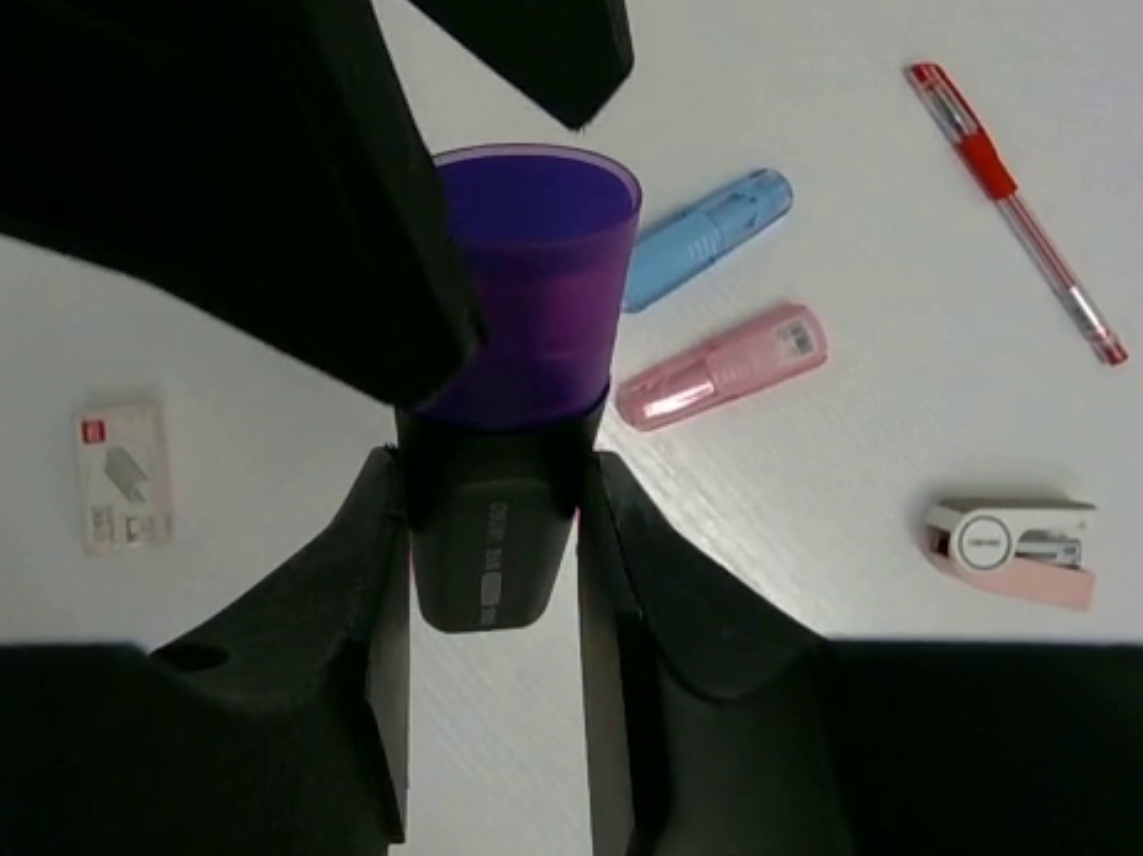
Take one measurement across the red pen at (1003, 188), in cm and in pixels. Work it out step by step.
Real size ≈ 15.0 cm
Edges: (918, 63), (1122, 362)
Size in pixels = √((1122 - 918)² + (362 - 63)²) = 362 px
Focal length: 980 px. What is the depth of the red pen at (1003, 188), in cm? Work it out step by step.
Depth = focal length × real size / size in pixels = 980 × 15.0 / 362 = 40.6 cm
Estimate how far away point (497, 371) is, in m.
0.107
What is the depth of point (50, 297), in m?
0.381
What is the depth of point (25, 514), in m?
0.377
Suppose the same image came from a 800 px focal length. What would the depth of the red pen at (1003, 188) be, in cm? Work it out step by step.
Depth = focal length × real size / size in pixels = 800 × 15.0 / 362 = 33.1 cm
